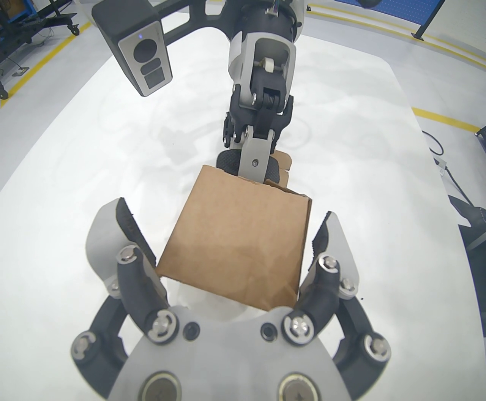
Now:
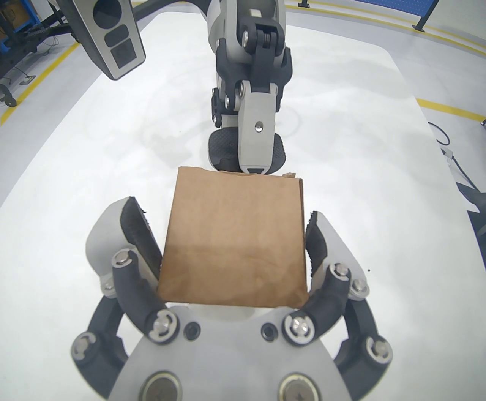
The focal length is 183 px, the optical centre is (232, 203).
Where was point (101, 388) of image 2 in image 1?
on the gripper
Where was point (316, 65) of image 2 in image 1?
[319, 72]
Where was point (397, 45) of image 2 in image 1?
[396, 53]
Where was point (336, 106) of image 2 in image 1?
[338, 115]
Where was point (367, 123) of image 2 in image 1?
[368, 134]
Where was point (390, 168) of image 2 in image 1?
[390, 180]
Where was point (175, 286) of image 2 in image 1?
hidden
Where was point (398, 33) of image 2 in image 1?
[398, 40]
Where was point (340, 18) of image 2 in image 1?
[341, 23]
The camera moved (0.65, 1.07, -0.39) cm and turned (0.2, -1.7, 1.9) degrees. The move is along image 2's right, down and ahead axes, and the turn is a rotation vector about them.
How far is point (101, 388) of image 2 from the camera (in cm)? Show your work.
In image 1: it moves with the camera, so can't triangulate
Depth: about 5.0 cm
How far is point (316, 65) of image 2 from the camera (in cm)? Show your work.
In image 1: (319, 72)
Lens distortion: too large to triangulate
Depth: about 35.3 cm
